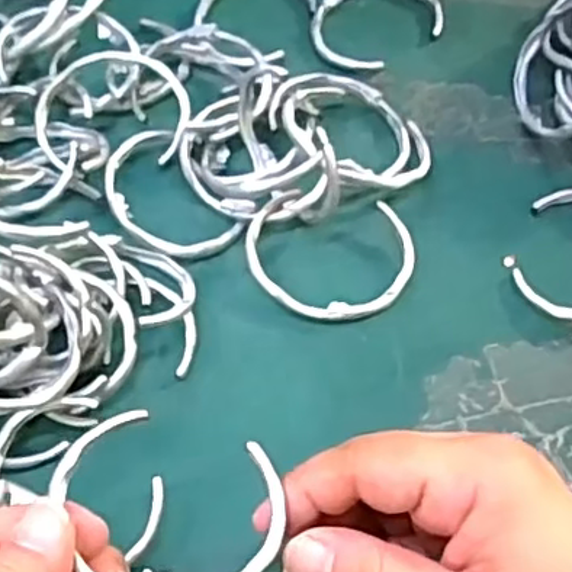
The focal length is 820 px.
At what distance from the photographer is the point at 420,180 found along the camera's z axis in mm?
364

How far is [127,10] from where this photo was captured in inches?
16.82

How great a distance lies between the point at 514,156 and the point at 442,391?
0.124 m

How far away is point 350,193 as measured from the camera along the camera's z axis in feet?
1.187

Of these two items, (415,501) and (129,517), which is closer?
(415,501)

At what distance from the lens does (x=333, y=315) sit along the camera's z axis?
324mm

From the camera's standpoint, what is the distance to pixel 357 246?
13.74 inches

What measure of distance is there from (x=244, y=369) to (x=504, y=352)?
0.102 metres

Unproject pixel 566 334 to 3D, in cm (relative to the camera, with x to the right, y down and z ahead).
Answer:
(11.1, 1.9, 32.3)

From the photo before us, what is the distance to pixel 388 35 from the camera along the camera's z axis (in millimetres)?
410

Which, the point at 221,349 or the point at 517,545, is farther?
the point at 221,349

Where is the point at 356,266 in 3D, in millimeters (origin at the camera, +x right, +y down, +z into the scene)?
(29, -8, 343)

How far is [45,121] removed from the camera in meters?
0.376

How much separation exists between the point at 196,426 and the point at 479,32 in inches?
9.54

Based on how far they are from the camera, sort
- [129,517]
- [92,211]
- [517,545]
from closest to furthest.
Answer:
[517,545], [129,517], [92,211]

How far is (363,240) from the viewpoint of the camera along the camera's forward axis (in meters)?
0.351

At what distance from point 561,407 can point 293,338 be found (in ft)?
0.345

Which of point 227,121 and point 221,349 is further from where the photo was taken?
point 227,121

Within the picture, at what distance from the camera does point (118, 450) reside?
30.1cm

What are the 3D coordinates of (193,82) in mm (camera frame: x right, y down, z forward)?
(-44, -98, 400)

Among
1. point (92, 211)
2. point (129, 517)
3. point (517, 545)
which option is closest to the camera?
point (517, 545)

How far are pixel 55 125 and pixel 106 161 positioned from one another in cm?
4.1

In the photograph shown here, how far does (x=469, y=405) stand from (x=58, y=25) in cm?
25.5
